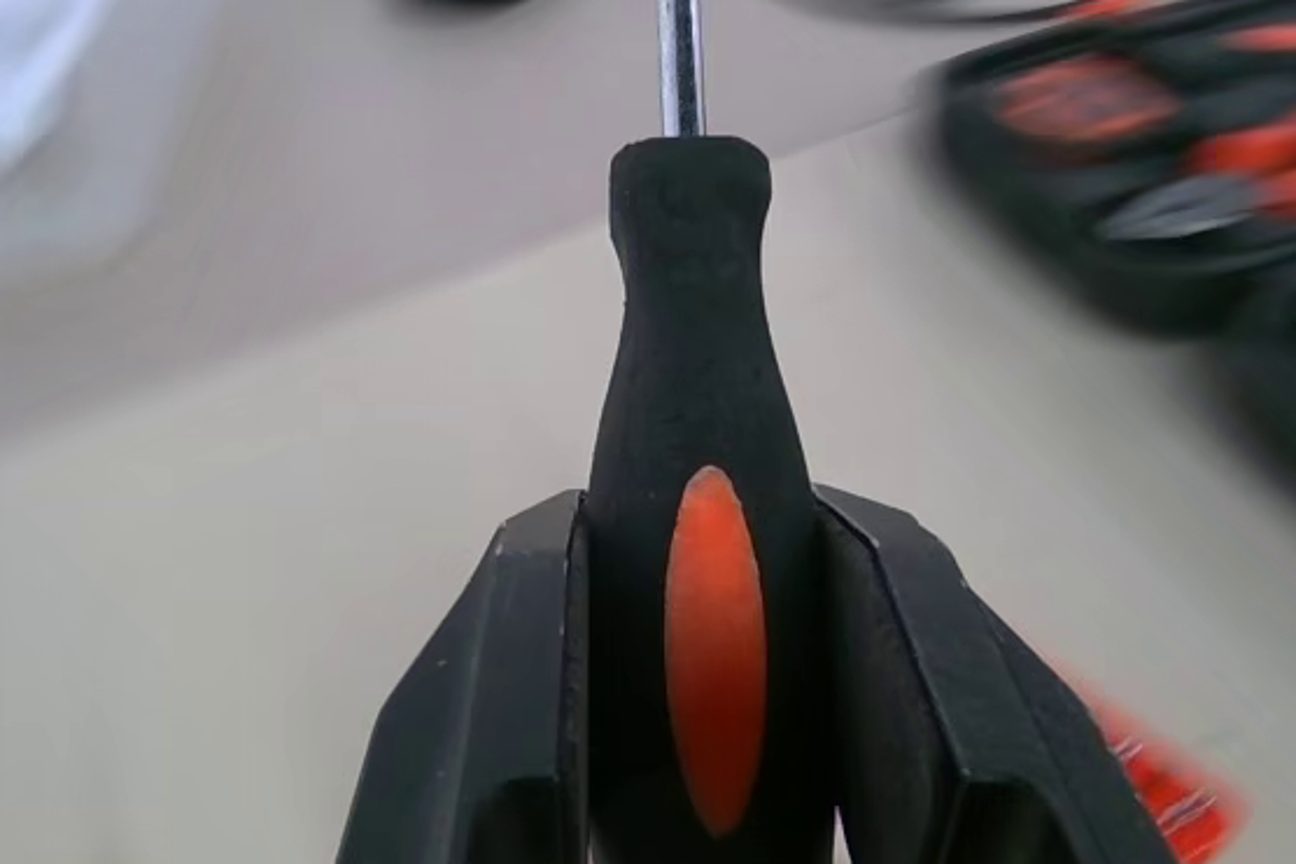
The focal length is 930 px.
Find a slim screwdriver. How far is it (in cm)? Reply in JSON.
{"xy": [700, 585], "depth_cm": 7.7}
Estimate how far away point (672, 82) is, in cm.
10.5
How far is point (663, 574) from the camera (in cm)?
7.8
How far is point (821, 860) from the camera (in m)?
0.078
